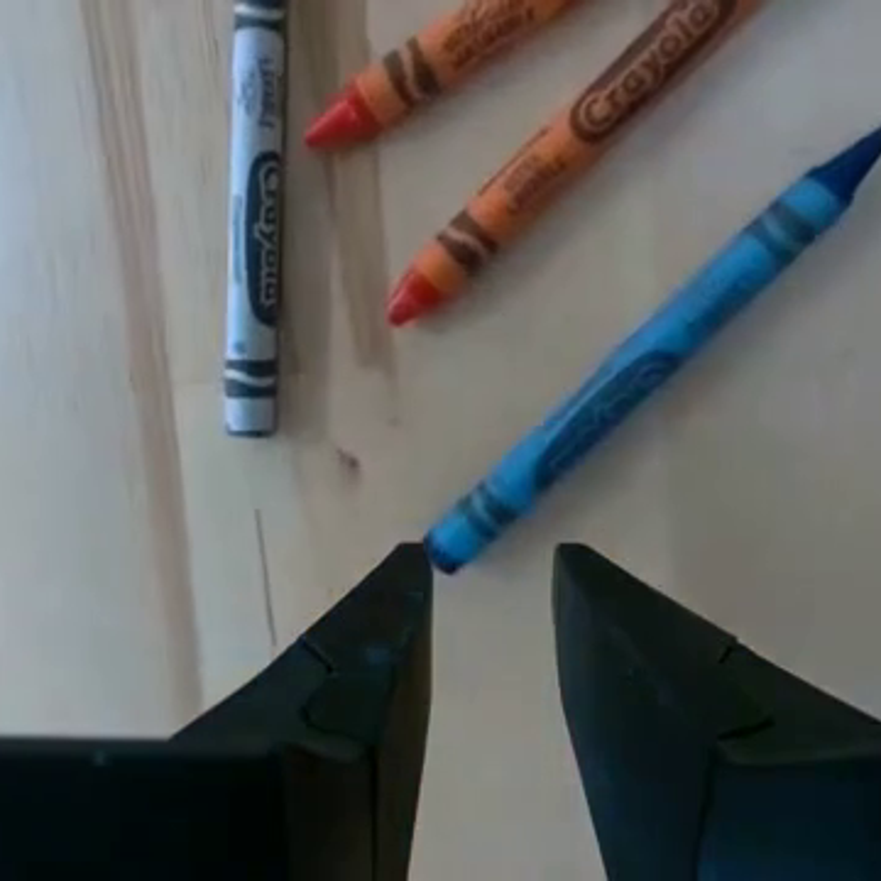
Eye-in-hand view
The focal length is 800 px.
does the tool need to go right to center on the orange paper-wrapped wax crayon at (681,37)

yes

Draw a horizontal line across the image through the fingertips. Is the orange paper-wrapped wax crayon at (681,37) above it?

yes

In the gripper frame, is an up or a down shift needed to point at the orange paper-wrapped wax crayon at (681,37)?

up

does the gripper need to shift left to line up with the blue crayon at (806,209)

no

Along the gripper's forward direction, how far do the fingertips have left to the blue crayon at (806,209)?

0.8 in

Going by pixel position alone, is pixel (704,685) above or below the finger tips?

below

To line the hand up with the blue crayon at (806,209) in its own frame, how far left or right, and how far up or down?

right by 1.7 in and up by 1.9 in

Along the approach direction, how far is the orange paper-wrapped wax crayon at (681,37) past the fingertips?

1.3 in

